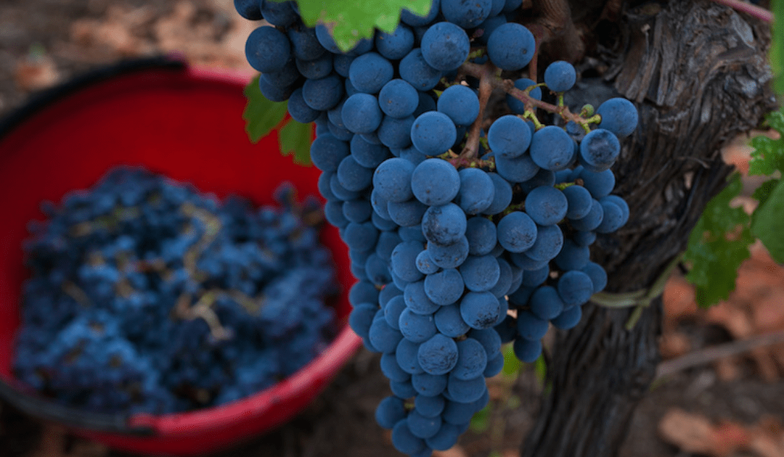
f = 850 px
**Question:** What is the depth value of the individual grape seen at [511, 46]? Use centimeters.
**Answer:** 26.7 centimeters

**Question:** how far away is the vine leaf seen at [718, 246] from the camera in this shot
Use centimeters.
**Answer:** 36.6 centimeters

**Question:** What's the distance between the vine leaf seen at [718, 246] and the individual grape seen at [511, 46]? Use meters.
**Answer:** 0.157 meters

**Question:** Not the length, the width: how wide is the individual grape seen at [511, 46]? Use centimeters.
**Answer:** 1.5 centimeters

